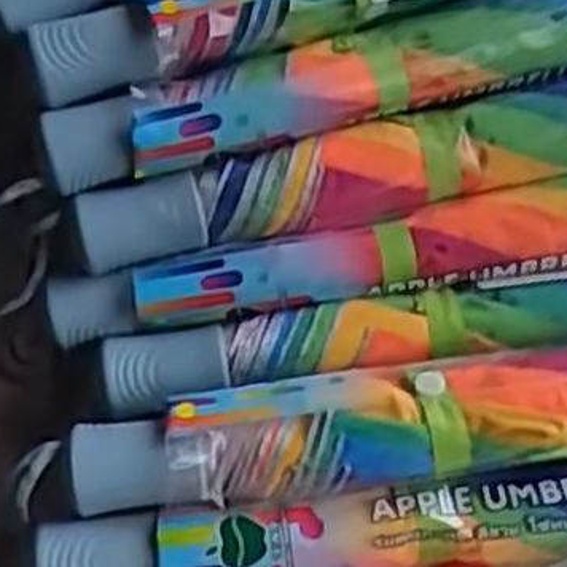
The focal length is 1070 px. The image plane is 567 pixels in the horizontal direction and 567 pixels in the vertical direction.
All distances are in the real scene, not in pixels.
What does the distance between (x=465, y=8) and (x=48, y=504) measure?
0.286 meters

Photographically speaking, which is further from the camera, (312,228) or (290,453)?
(312,228)

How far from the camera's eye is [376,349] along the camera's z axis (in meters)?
0.478

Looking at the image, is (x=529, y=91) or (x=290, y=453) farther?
(x=529, y=91)

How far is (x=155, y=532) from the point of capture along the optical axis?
1.449 feet

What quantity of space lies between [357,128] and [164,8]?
0.099 meters

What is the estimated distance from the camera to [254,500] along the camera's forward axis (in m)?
0.442

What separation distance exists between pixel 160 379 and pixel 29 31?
164 millimetres

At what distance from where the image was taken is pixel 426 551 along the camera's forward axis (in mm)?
449

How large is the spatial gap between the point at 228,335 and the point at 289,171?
7.8 cm

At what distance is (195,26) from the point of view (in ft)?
1.477

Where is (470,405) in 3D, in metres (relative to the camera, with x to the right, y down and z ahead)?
(0.076, 0.050, 0.444)

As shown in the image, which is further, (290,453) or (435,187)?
(435,187)

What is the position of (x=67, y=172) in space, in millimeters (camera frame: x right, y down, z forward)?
(-95, -49, 465)

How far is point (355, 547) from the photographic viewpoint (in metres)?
0.444

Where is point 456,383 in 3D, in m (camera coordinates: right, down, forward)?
(0.072, 0.041, 0.450)

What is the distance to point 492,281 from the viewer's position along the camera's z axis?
487 millimetres

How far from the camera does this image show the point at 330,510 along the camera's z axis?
0.452 m

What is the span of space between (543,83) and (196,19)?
6.44 inches

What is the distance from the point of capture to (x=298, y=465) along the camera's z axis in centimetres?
43.4

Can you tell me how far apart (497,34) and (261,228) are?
138mm
